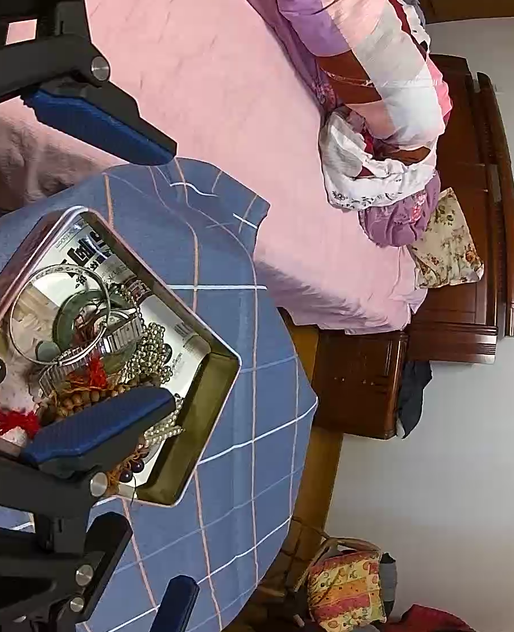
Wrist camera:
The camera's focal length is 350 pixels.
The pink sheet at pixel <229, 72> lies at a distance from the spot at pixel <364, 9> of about 36.3 centimetres.
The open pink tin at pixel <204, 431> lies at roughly 28.9 centimetres from the camera.
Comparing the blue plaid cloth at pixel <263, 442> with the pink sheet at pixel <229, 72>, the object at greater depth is the pink sheet.
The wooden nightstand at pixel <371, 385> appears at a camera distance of 162.1 centimetres.
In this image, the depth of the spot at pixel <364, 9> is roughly 51.0 centimetres.
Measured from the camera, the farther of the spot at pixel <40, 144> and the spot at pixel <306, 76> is the spot at pixel <306, 76>.
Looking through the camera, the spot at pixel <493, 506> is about 144.2 centimetres away.
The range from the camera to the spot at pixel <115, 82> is 35.1 centimetres.
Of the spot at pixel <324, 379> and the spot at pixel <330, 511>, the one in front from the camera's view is the spot at pixel <324, 379>.
